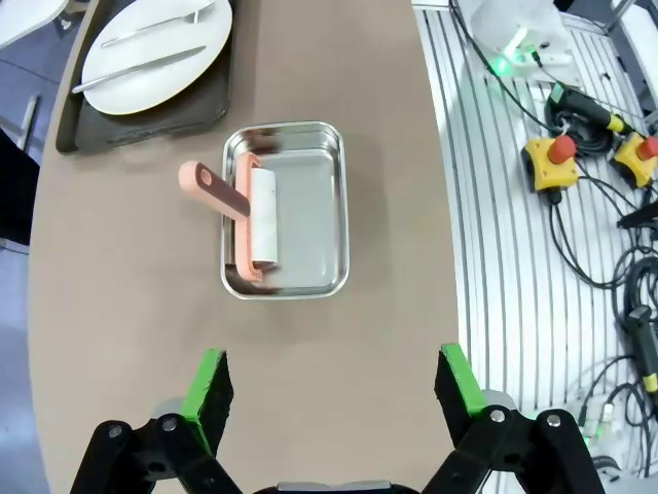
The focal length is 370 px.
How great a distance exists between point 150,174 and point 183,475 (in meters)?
0.443

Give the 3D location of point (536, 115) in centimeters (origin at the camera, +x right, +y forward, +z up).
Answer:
(38.2, 58.3, 25.2)

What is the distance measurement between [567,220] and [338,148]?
0.436 metres

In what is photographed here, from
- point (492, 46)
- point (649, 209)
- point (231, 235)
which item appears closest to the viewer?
point (231, 235)

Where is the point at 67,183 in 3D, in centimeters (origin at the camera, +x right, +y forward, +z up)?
(-38.3, 44.8, 10.1)

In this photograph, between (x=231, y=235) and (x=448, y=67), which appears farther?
(x=448, y=67)

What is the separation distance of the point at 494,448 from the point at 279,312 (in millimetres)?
341

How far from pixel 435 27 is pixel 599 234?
0.498 meters

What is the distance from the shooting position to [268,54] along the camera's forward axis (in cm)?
45.9

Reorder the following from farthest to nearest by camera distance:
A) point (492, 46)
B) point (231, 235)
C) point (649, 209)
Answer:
point (492, 46)
point (649, 209)
point (231, 235)

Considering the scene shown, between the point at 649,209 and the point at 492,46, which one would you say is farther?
the point at 492,46

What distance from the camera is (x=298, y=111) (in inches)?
17.43

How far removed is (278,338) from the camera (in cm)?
40.3

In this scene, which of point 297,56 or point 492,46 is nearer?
point 297,56

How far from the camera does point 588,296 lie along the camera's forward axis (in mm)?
530

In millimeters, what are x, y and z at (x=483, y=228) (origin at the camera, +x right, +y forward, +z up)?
(247, 561, 38)

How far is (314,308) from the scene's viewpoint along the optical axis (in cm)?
40.6

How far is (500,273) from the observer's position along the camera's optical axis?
1.796 ft

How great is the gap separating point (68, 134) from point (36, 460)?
1.810m

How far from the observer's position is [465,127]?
590 mm

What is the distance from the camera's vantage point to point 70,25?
59.96 inches

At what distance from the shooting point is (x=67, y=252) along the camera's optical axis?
1.417ft

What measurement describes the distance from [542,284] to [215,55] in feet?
1.966
